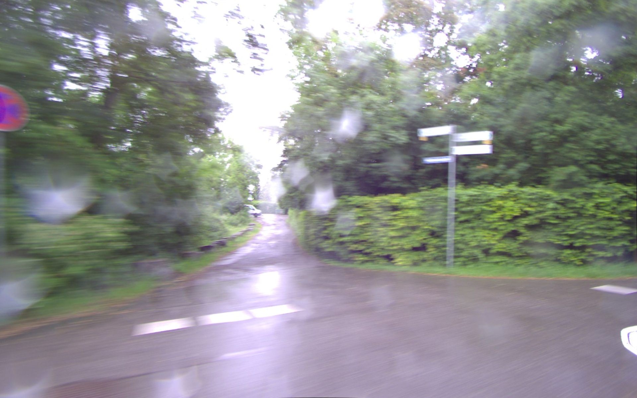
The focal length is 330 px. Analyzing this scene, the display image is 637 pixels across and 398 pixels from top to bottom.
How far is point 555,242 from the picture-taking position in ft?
32.9

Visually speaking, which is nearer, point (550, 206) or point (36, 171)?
point (36, 171)

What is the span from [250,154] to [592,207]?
138 ft

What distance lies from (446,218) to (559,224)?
2641mm

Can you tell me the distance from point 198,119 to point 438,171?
7.64m

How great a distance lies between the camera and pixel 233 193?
44.7 m

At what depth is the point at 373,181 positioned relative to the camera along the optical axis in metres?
11.1

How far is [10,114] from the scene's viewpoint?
4573 mm

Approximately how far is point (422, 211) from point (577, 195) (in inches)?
143

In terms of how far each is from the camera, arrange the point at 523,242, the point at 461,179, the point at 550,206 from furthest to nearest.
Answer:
the point at 461,179, the point at 523,242, the point at 550,206

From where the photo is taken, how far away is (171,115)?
9071 mm

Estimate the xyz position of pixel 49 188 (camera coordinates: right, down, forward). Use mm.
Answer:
(-4544, -207, 5467)

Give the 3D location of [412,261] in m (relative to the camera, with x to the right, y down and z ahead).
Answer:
(2.82, 1.79, 10.07)

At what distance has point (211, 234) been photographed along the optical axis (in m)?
23.3

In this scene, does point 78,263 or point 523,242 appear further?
point 523,242

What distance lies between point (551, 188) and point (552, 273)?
2.34 metres

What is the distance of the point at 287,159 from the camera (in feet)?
60.9

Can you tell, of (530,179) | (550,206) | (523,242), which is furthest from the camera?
(530,179)

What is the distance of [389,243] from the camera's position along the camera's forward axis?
9740 mm

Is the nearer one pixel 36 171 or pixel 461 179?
pixel 36 171

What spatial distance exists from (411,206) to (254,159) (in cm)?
4662

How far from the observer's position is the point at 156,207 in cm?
1162

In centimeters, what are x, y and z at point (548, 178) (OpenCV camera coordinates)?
(599, -58, 861)
